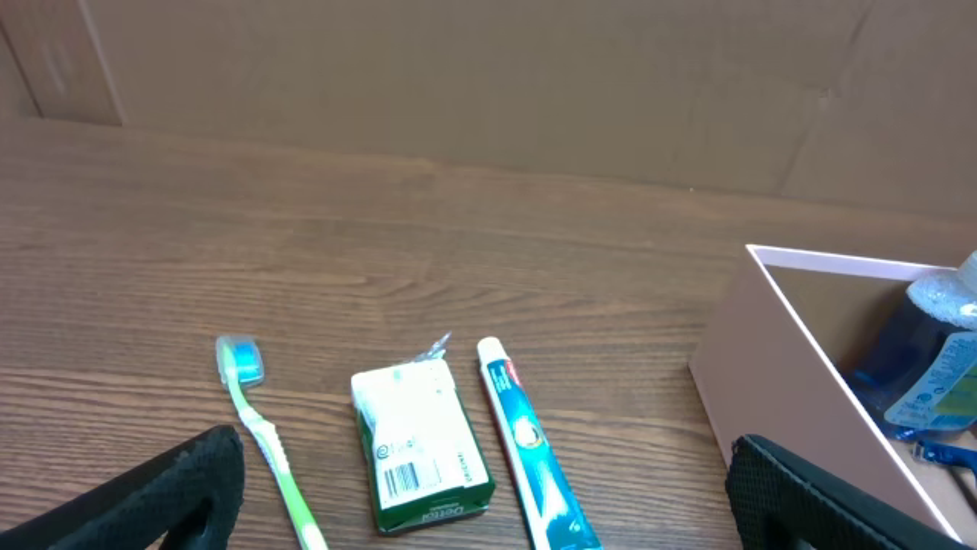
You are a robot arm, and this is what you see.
Suppose the camera faces due south. Is the green packet seen at column 432, row 483 on the west or east side of the green toothbrush seen at column 238, row 358?

West.

Counting objects from the left edge of the photo, would the green packet seen at column 432, row 483 be counted before the green toothbrush seen at column 238, row 358?

No.

With scissors working down from the picture's top, which of the green toothbrush seen at column 238, row 358 or the green packet seen at column 432, row 483 do they reach first?

The green toothbrush.

